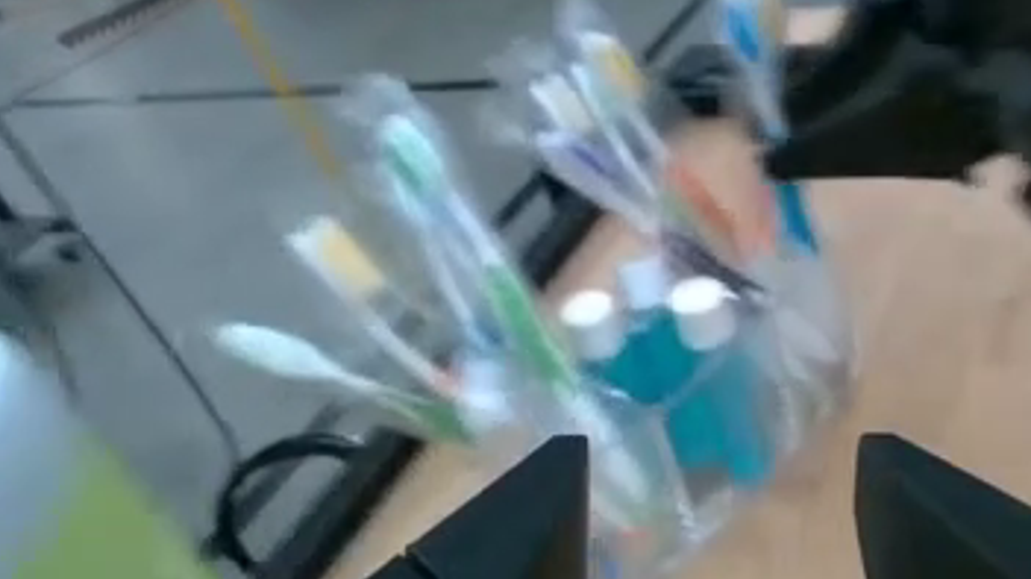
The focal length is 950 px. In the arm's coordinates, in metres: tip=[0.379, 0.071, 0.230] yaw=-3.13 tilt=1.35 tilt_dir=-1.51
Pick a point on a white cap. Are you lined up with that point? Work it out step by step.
White cap: at (697, 301)
Where the gripper would land, going straight down: below the picture
Gap right in the picture ≈ -0.014 m
Gap up in the picture ≈ 0.225 m
Picture right, in the arm's axes = (cos(yaw), sin(yaw)) = (cos(-3.13), sin(-3.13)) = (-1.000, -0.012)
Picture up, in the arm's axes = (-sin(yaw), cos(yaw)) = (0.012, -1.000)
Move = gap right · picture right + gap up · picture up = -0.014 · (-1.000, -0.012) + 0.225 · (0.012, -1.000) = (0.017, -0.225) m
New position = tip + move = (0.379, 0.071) + (0.017, -0.225) = (0.396, -0.154) m
Distance to move = √(0.017² + (-0.225)²) = 0.226 m
Lined up (within 0.02 m)? 0.226 ≥ 0.02, so no
